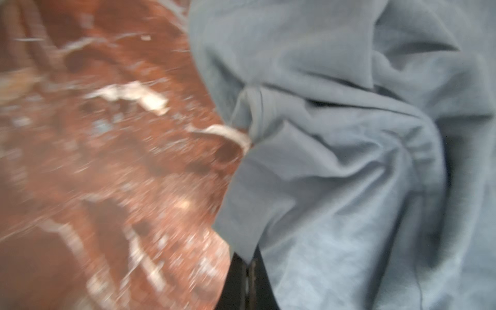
In the gripper's forward direction, the gap from the tips to the grey cloth at (355, 86) measures 5 centimetres.
To line the gripper up with the grey cloth at (355, 86), it needs to move 7 centimetres to the right.
According to the wrist camera, the grey cloth at (355, 86) sits relative to the claw's center line at 7 centimetres up.
